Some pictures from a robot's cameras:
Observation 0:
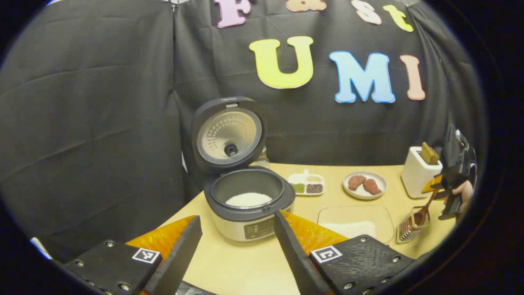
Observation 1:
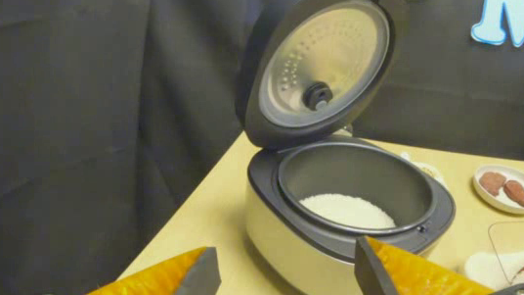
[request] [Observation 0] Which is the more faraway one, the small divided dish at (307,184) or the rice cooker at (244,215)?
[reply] The small divided dish
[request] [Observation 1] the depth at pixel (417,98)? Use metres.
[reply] 0.830 m
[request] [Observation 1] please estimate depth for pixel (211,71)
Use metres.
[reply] 0.925 m
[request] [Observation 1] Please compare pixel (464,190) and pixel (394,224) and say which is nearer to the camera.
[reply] Pixel (394,224)
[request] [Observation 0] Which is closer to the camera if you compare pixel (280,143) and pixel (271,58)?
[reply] Pixel (271,58)
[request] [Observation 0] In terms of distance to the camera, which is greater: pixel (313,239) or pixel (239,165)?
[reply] Pixel (239,165)
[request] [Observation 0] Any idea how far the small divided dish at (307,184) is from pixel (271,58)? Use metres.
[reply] 0.744 m
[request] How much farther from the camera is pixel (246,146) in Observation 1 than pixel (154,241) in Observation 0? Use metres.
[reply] 0.699 m
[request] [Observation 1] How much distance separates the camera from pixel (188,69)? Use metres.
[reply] 0.935 m
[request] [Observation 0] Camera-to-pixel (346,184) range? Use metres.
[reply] 0.669 m
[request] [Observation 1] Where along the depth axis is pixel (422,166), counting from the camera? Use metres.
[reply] 0.720 m
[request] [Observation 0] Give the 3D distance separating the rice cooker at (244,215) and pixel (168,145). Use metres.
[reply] 0.800 m
